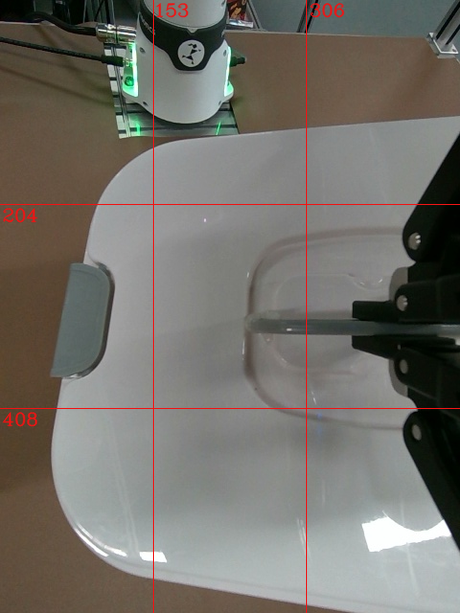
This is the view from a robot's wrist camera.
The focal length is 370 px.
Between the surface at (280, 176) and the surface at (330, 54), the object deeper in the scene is the surface at (330, 54).
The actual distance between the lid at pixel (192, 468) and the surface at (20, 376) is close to 31.6 cm.
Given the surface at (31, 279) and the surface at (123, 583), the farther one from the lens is the surface at (31, 279).
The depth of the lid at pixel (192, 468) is 18.9 cm.
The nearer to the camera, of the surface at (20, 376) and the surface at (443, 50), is the surface at (20, 376).
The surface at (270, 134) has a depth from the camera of 22.0 cm.
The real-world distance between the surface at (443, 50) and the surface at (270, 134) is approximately 90.3 cm.
